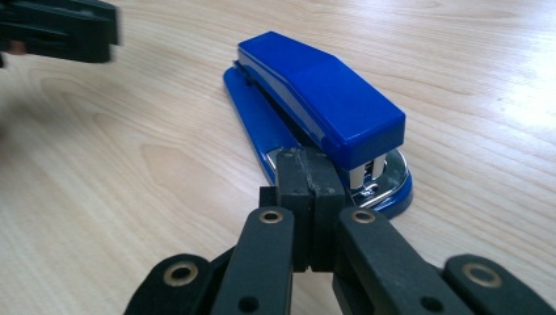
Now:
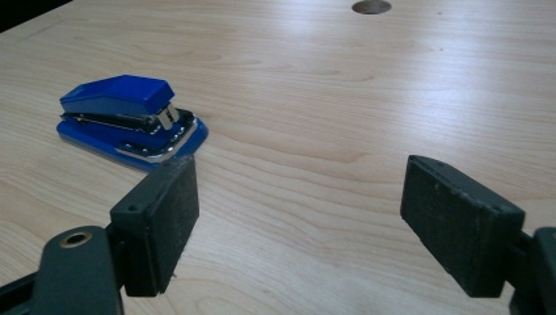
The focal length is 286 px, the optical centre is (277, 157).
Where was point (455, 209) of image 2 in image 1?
on the gripper
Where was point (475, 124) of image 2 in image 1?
out of view
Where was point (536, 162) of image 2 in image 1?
out of view
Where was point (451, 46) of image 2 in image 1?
out of view
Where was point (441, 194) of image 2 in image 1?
on the gripper
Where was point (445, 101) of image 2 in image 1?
out of view
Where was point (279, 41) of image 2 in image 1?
out of view
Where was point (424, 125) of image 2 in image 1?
out of view
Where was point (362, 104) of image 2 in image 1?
out of view
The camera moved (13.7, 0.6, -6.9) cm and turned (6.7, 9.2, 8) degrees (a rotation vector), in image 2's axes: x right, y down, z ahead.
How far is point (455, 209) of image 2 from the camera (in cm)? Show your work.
Same point in image 1: it moves with the camera, so can't triangulate
Depth ≈ 7.4 cm
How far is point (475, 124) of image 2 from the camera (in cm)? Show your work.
Same point in image 1: out of view, so can't triangulate
Depth ≈ 20.8 cm
